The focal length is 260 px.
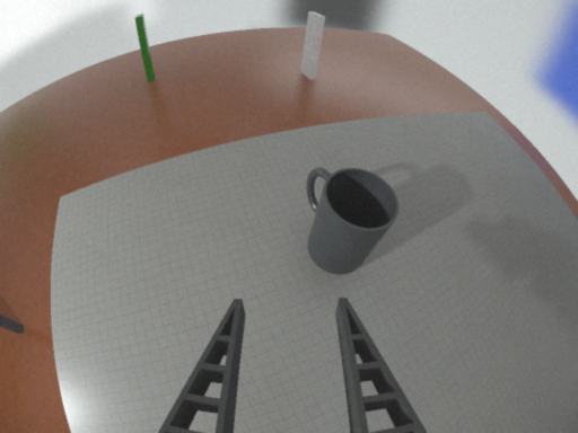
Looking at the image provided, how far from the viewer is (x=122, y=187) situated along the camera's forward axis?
344 millimetres

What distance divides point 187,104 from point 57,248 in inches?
85.39

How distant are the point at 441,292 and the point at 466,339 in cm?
7.7

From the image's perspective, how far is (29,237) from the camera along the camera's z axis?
116.4cm

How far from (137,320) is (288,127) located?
74.45 inches

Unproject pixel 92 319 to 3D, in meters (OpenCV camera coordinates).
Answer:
(-0.238, 0.125, 0.229)

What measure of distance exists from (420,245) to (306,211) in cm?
17.1

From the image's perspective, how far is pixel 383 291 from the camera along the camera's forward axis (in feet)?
0.951

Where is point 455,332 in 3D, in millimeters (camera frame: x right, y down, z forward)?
(215, 149, 260)

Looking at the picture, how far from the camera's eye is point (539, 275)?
31.3cm

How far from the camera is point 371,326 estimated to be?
0.264m

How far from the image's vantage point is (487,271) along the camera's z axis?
0.314m

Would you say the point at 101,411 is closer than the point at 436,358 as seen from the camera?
Yes

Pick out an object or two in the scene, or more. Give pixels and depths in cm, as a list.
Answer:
- mug [356,206]: 30.4 cm

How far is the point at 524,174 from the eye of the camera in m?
0.488

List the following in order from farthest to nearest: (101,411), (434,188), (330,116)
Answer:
(330,116)
(434,188)
(101,411)

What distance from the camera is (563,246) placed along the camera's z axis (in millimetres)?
361

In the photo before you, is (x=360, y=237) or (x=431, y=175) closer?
(x=360, y=237)
